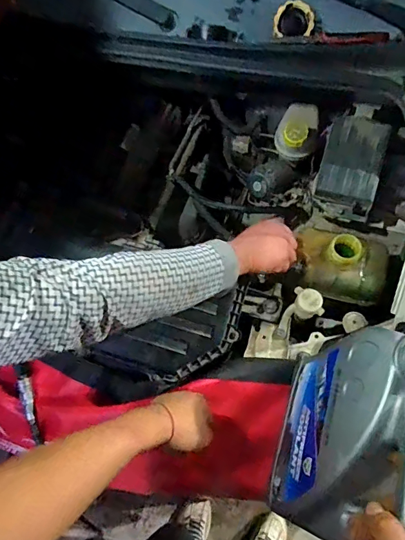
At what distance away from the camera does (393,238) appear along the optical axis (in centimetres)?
77.4

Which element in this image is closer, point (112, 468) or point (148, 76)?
point (112, 468)

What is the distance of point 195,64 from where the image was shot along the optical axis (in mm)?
693

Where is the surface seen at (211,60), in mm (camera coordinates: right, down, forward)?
(15, -356, 687)

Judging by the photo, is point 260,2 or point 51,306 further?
point 260,2

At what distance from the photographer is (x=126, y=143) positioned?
88.6 centimetres

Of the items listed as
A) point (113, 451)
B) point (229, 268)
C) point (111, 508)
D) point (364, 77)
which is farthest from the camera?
point (111, 508)

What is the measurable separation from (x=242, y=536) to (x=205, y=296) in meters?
1.084

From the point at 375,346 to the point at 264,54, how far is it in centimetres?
49.9

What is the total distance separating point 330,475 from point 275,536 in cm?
99.1

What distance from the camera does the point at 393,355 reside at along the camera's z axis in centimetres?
40.9

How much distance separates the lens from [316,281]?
0.694m

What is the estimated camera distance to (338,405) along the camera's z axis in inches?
17.72

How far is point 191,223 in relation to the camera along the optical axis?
97.8 cm

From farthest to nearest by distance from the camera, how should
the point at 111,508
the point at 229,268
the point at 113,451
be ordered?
the point at 111,508 > the point at 229,268 > the point at 113,451

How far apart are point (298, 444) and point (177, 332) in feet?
0.843

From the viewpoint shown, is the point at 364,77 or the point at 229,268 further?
the point at 364,77

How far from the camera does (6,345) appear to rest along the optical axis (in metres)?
0.397

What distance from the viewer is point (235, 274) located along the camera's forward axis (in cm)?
60.2

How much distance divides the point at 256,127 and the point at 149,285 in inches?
21.82

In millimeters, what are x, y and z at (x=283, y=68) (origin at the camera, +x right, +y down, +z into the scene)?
(135, -337, 678)

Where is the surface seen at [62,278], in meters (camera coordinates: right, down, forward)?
(-0.150, 0.009, 0.435)

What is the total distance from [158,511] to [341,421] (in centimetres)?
108.4
